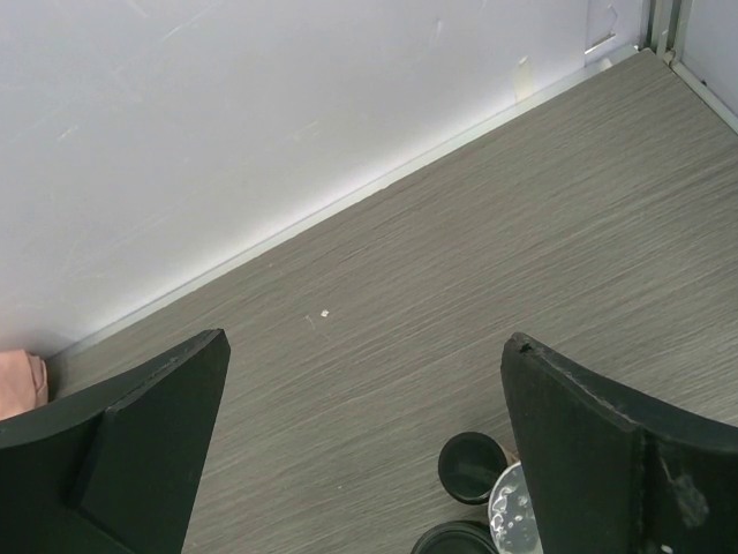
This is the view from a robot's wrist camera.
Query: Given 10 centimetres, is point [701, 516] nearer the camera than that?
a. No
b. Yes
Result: b.
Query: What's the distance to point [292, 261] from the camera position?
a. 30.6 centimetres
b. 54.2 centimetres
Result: b.
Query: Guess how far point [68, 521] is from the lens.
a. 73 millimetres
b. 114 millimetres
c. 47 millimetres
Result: a.
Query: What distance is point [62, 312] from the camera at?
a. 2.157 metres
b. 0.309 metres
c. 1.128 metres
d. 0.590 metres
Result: d.
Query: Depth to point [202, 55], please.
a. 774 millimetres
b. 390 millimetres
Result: b.
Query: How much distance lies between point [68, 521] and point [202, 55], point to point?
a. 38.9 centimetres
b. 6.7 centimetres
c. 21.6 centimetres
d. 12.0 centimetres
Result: a.
